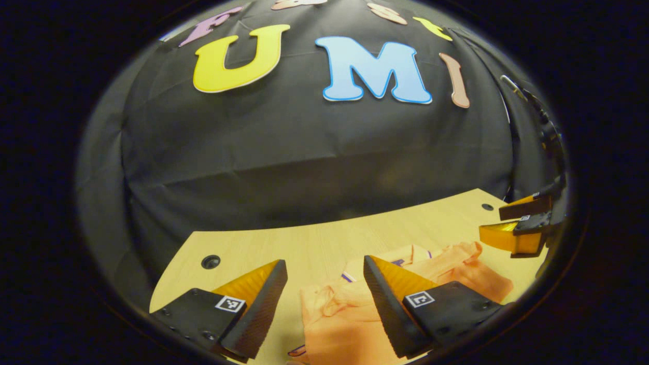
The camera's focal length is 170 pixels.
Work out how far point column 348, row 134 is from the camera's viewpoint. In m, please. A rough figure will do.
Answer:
0.40
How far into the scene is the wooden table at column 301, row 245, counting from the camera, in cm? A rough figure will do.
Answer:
35
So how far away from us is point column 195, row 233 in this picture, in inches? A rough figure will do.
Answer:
15
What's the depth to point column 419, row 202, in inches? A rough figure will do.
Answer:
19
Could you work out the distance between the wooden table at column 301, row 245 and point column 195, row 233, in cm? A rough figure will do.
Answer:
36
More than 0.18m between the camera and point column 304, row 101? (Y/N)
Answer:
Y
